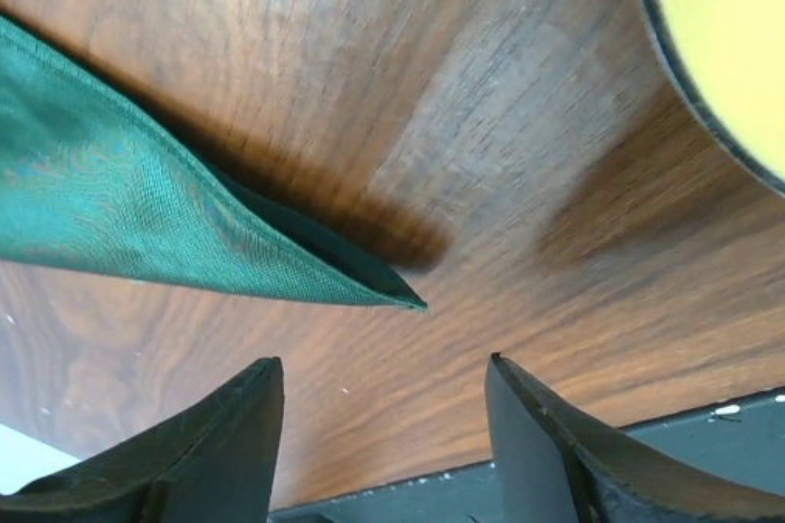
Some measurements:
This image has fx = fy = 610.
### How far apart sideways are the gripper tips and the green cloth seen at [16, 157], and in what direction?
Left 11.4 centimeters.

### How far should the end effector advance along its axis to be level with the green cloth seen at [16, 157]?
7.1 centimeters.

